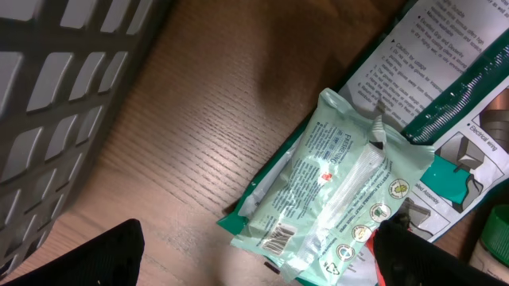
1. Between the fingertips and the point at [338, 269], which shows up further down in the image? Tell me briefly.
In the image, the point at [338, 269] appears further down.
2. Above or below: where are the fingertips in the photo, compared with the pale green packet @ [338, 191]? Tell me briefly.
The fingertips appear below the pale green packet @ [338, 191] in the photo.
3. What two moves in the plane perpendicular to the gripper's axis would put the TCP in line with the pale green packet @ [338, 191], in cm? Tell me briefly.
Move 5.3 centimeters right and 2.8 centimeters down.
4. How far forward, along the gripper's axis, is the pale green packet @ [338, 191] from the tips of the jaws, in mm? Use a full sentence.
Only counting the approach direction, the pale green packet @ [338, 191] is forward of the fingertip plane by 65 millimeters.
